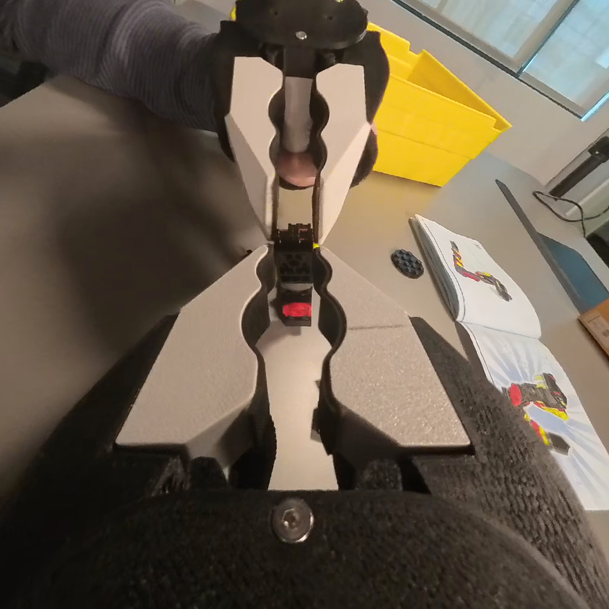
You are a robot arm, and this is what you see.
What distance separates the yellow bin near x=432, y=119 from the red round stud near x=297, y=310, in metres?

0.310 m

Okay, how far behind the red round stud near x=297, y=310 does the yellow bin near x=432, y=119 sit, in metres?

0.196 m

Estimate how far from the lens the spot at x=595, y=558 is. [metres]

0.053 m

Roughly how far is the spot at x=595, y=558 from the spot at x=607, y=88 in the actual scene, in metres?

3.787 m

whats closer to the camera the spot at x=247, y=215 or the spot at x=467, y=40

the spot at x=247, y=215

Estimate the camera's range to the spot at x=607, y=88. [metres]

2.573 m

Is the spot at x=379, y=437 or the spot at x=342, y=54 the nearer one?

the spot at x=379, y=437

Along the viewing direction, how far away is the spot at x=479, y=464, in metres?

0.064 m

